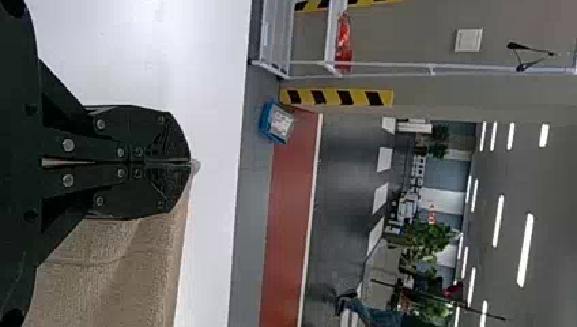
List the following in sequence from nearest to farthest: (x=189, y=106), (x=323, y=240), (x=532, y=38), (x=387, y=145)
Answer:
(x=189, y=106)
(x=532, y=38)
(x=323, y=240)
(x=387, y=145)

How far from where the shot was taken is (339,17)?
5.525 feet

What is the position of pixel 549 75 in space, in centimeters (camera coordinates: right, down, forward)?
(129.1, -42.9, 144.7)

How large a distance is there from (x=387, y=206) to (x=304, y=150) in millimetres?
6505

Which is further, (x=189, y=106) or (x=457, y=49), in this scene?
(x=457, y=49)

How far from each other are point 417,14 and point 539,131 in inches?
201.36

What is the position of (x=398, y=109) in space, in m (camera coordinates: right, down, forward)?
(0.748, -0.359, 2.011)

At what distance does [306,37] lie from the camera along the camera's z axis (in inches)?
80.09

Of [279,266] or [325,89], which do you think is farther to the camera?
[279,266]

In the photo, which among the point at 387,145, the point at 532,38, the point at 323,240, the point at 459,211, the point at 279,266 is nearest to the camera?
the point at 532,38

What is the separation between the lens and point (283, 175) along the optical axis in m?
2.460

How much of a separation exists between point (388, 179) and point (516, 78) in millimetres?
6791

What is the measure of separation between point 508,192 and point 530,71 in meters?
6.747

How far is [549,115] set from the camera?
1731 mm

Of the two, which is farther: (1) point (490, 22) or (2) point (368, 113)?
(2) point (368, 113)

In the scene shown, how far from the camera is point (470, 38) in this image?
1.593 metres

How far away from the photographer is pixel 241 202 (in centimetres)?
194.2

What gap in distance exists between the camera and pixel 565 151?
4.083m

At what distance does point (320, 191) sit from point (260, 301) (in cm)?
137.6

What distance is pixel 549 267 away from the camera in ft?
13.449

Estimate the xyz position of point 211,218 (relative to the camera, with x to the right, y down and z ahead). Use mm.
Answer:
(-109, 79, 415)

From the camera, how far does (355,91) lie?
189.6 centimetres

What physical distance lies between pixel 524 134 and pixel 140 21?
25.252 feet
